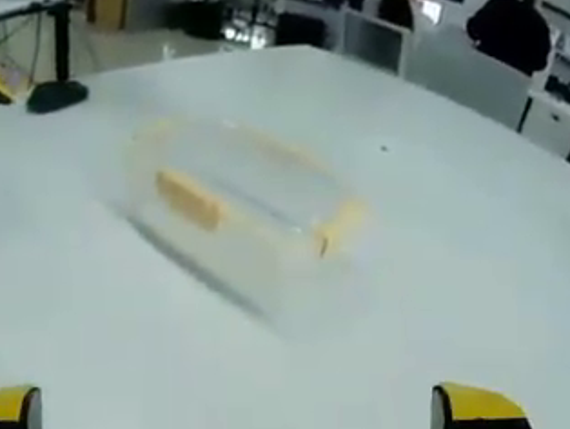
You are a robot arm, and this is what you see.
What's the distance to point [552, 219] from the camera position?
52 cm
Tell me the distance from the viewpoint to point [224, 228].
25 cm
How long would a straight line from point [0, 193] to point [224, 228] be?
24 cm
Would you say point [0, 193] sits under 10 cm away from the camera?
no
